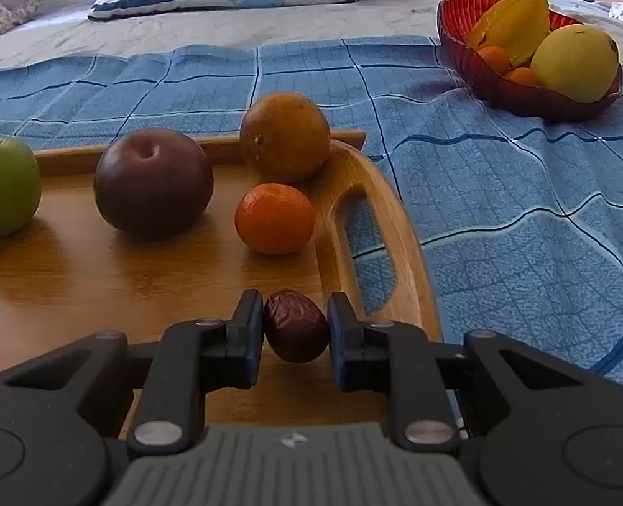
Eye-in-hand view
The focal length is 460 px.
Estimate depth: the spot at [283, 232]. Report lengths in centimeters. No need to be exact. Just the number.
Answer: 21
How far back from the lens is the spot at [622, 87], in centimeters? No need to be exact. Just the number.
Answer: 43
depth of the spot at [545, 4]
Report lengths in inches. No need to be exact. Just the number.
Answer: 15
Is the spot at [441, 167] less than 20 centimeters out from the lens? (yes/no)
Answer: no
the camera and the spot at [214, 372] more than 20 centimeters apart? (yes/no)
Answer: no
